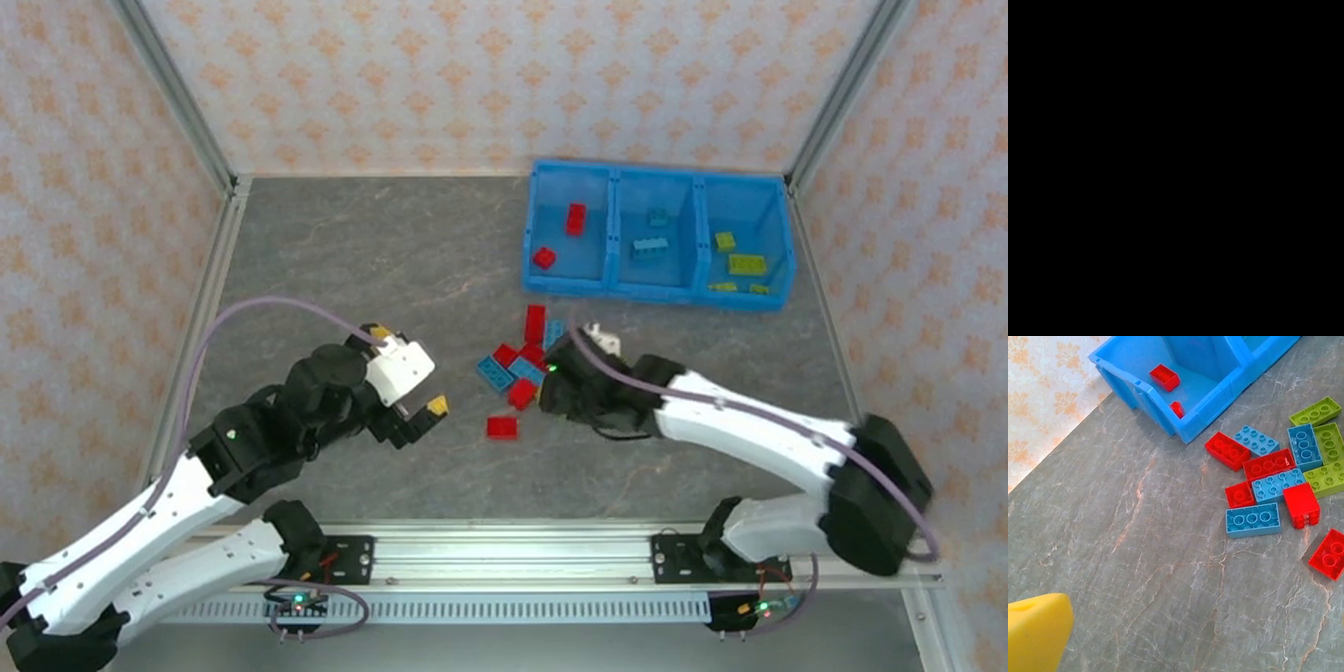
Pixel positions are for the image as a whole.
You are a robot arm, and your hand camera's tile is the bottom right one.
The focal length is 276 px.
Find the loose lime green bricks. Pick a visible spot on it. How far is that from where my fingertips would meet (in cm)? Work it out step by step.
Where the fingertips would meet: at (1207, 606), depth: about 9.4 cm
Loose lime green bricks: at (1333, 469), depth: about 33.1 cm
Ahead = object depth - fingertip depth = 33.1 - 9.4 = 23.7 cm
Right of the fingertips: about 15.5 cm
Down from the fingertips: about -7.6 cm
Distance = sqrt(ahead^2 + right^2 + down^2) = sqrt(23.7^2 + 15.5^2 + (-7.6)^2) = 29.3 cm
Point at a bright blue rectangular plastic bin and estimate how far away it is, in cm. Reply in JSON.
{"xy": [1214, 399], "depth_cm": 41.5}
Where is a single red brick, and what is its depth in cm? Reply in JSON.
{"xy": [1333, 553], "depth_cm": 28.4}
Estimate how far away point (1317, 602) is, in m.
0.287
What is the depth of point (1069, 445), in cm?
57.0
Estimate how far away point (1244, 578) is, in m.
0.323
